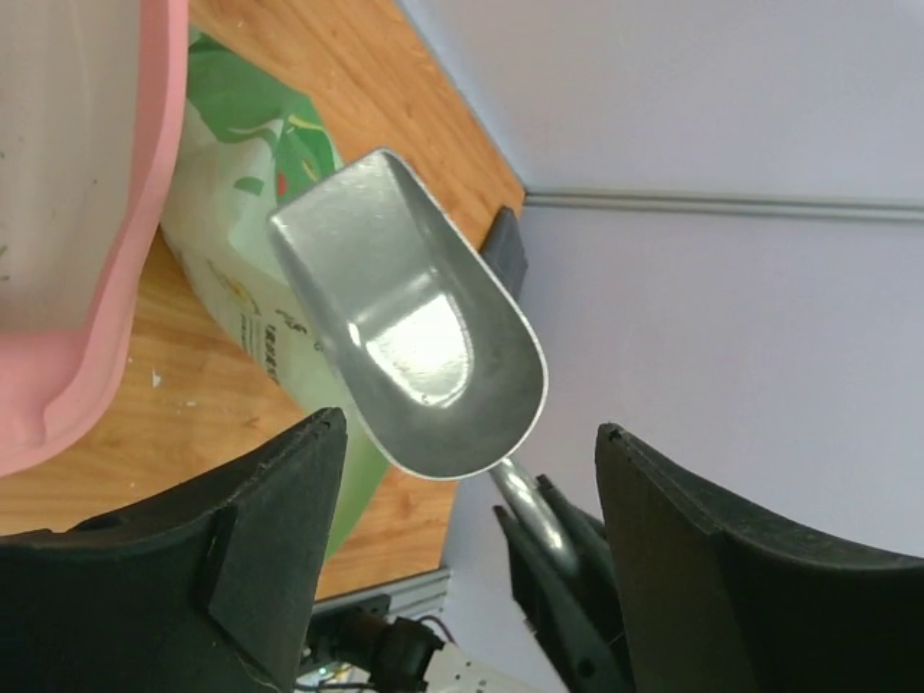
**Question:** To pick up the grey metal scoop @ (435, 352), how wide is it across in cm? Answer in JSON.
**Answer:** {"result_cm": 7.4}

**Question:** Actual length of the grey metal scoop @ (435, 352), please. Measure in cm. Answer in JSON.
**Answer:** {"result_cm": 13.6}

**Question:** Would you say the grey metal scoop @ (435, 352) or the light green bag is farther from the camera? Answer in JSON.
**Answer:** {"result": "light green bag"}

